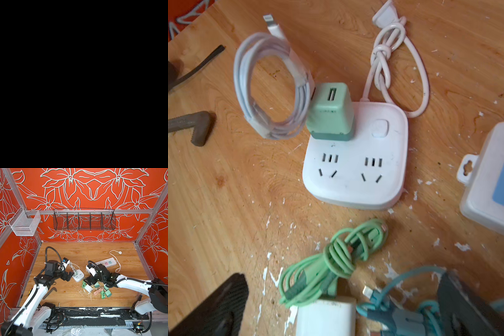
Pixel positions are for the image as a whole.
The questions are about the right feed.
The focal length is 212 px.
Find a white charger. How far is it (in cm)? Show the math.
Location: (325, 326)
Edge pixels: (296, 326), (355, 326)
Apparent size = 355 - 296 = 59 px
True size ≈ 4.7 cm
Depth = focal length · true size / apparent size = 212 · 4.7 / 59 = 16.9 cm
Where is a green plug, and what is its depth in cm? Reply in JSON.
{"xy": [331, 110], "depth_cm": 16.6}
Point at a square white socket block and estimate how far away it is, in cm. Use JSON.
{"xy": [354, 181], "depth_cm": 19.1}
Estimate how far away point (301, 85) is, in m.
0.159
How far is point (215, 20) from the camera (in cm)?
40.7
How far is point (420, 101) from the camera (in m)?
0.236
